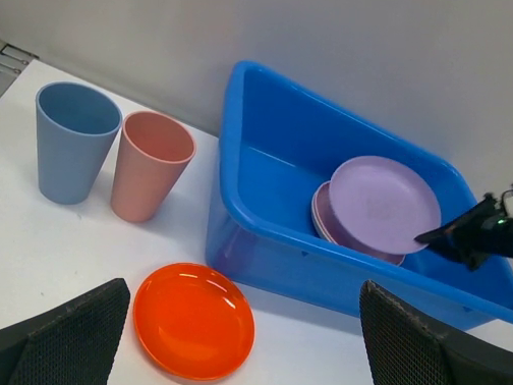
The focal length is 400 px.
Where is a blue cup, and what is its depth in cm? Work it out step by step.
Position in the image: (77, 119)
Edges: (78, 84), (81, 201)
Apparent size = sqrt((81 - 78)^2 + (201 - 84)^2) = 117 px
True size ≈ 13.8 cm
Distance = focal length * true size / apparent size = 400 * 13.8 / 117 = 47.2 cm
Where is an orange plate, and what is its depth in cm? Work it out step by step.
Position in the image: (192, 318)
Edges: (148, 277), (238, 367)
Apparent size = sqrt((238 - 148)^2 + (367 - 277)^2) = 127 px
True size ≈ 14.9 cm
Distance = focal length * true size / apparent size = 400 * 14.9 / 127 = 46.9 cm
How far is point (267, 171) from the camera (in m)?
0.738
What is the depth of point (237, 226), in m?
0.449
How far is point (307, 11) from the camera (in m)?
0.611
